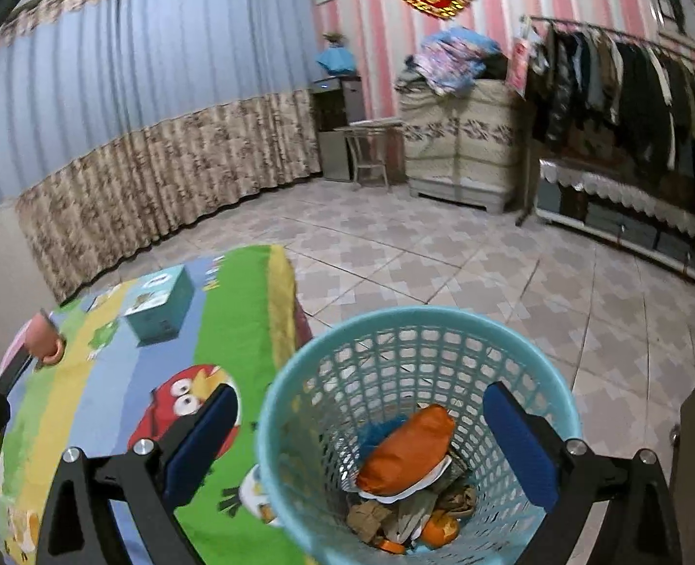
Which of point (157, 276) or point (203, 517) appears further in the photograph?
point (157, 276)

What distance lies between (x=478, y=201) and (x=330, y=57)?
188.2 cm

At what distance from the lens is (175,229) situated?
7.257 feet

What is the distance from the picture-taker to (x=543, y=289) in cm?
105.3

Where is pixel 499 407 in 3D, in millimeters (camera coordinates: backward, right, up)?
(-89, 53, -43)

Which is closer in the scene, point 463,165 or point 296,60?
point 463,165

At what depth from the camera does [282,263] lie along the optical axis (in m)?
0.501

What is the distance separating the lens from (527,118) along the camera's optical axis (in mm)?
1467

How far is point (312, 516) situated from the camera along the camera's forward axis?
175mm

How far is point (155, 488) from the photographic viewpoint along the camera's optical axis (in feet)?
0.152

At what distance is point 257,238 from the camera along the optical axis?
1.841m

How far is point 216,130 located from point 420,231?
1918 millimetres

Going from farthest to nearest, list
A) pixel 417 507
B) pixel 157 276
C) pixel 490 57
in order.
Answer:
pixel 490 57
pixel 157 276
pixel 417 507

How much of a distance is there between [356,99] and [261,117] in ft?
2.859

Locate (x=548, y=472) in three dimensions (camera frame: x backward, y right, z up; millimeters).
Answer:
(-53, 52, -49)

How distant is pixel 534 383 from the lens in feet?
0.713

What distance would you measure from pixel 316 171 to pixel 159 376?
2970mm

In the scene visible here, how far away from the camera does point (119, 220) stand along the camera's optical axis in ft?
5.903

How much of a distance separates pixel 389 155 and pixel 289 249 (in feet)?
4.524

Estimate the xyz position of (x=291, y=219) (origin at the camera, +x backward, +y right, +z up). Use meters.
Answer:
(-2.022, -0.389, 0.435)

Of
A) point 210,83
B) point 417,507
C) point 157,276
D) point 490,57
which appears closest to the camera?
point 417,507

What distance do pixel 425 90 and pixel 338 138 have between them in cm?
110.8
